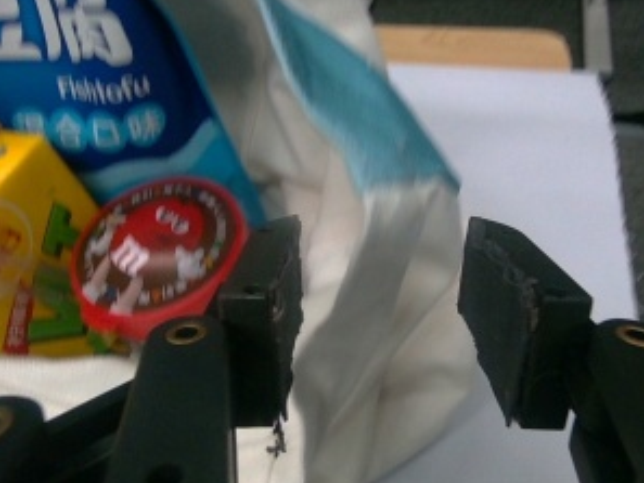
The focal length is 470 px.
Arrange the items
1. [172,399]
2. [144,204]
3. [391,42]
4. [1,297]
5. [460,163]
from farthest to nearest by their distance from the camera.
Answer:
[391,42] > [460,163] > [144,204] > [1,297] > [172,399]

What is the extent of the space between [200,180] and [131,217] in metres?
0.03

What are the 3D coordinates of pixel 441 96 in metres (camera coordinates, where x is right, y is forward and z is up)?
(0.081, 0.315, 0.098)

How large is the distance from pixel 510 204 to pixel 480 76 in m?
0.12

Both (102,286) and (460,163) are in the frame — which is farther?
(460,163)

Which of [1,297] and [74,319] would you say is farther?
[74,319]

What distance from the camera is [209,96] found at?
17.8 cm

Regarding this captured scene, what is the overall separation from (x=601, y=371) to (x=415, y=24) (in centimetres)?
168.5

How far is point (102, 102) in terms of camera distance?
16.5 cm

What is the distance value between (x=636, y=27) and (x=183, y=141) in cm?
169.2

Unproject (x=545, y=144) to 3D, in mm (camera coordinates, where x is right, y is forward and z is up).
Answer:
(134, 278, 59)

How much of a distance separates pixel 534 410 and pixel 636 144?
4.216 ft

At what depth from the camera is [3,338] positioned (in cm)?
16.1

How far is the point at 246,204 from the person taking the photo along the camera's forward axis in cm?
21.4

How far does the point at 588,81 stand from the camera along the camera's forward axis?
1.010ft

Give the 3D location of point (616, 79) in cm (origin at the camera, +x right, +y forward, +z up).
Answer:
(81.1, 125.9, 44.7)

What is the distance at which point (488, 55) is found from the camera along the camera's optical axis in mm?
376

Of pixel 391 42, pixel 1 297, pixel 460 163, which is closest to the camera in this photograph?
pixel 1 297

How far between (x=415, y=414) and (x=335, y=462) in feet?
0.12

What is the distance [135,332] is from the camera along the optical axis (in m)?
0.16

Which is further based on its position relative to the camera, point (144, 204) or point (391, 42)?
point (391, 42)

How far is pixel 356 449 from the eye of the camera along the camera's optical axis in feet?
0.57

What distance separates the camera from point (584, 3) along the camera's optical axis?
4.756ft
